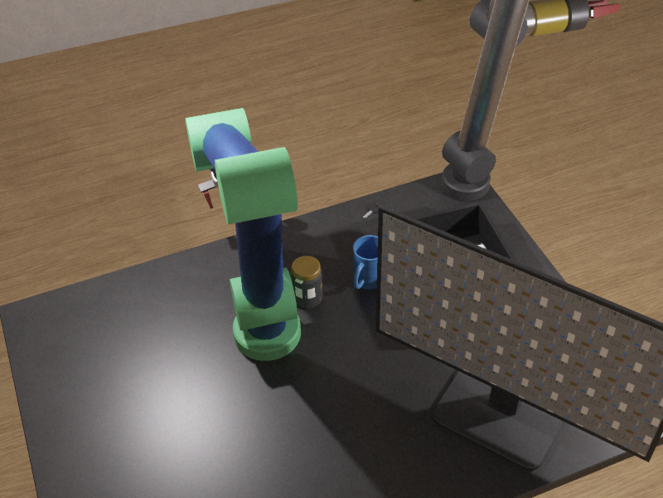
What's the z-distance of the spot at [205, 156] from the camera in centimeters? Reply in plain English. About 173 cm from the camera.
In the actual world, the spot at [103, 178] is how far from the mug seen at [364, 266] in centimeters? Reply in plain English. 189 cm or so.
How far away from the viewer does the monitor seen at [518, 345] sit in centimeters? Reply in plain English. The depth is 156 cm.
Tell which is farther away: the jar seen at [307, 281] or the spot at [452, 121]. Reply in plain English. The spot at [452, 121] is the more distant one.
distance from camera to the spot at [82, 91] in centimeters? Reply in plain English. Roughly 387 cm from the viewpoint.
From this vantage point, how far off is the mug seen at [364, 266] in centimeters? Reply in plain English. Roughly 189 cm.
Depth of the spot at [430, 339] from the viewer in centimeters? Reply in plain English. It's about 169 cm away.
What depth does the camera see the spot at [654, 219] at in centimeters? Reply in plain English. The depth is 329 cm.
